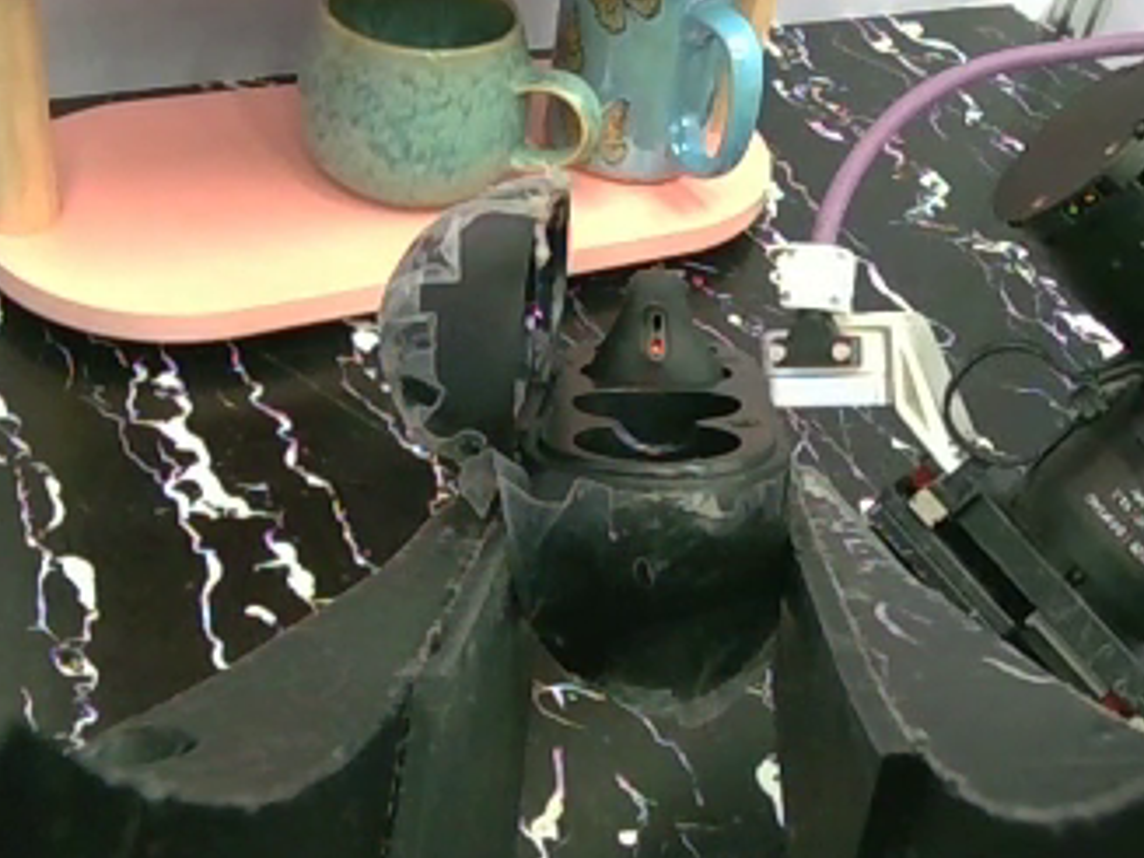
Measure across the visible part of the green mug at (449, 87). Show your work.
Physical span ≈ 12.9 cm
Edges: (302, 87), (589, 87)
Span in the image = 589 - 302 = 287 px
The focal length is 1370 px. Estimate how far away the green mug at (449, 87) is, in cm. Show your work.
Depth = focal length * physical span / span in the image = 1370 * 12.9 / 287 = 61.6 cm
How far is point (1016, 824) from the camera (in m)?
0.04
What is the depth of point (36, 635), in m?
0.45
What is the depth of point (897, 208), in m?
0.78
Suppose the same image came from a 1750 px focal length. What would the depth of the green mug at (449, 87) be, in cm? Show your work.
Depth = focal length * physical span / span in the image = 1750 * 12.9 / 287 = 78.7 cm
